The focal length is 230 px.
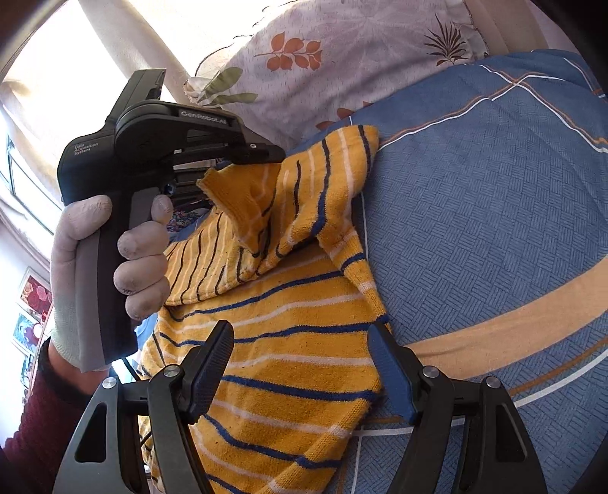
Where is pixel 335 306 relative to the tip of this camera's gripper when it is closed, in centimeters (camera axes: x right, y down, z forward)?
(2.1, -0.8, 1.9)

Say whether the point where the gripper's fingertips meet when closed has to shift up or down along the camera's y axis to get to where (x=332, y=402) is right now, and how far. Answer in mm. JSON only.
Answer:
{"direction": "down", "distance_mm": 39}

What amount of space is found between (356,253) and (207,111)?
5.31 inches

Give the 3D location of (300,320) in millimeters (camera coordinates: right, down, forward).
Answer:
(-1, 39, 155)

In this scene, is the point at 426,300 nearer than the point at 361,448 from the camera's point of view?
No

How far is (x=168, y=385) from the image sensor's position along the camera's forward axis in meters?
0.06

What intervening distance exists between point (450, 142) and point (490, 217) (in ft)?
0.29

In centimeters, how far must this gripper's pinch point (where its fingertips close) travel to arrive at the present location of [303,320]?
2.4

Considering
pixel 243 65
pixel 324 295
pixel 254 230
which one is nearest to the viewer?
pixel 324 295

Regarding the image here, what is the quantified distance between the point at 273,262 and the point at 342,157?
0.11 m

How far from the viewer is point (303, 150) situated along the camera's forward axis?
0.33 m

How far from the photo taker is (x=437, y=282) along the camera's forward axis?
11.2 centimetres

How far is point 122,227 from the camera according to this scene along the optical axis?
0.11m

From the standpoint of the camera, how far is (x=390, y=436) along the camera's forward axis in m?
0.08

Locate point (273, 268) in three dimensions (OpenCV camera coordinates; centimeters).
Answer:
(-2.5, 0.6, 20.8)

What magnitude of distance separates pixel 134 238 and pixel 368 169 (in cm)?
18.3

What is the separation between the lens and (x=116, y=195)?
0.10 m

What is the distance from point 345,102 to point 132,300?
0.37 metres

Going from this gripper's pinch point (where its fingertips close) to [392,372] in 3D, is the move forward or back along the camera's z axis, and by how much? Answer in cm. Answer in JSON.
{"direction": "back", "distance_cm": 5.0}

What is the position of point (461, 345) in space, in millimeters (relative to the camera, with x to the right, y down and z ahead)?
(76, 40, 87)

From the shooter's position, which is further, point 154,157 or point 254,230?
point 254,230

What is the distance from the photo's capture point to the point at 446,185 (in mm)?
136

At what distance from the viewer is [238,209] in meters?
0.17

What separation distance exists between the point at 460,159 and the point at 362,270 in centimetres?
11.9

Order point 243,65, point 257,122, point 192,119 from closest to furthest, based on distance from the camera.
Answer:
1. point 192,119
2. point 243,65
3. point 257,122

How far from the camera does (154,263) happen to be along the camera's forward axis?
0.12 meters

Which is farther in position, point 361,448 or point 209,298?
point 209,298
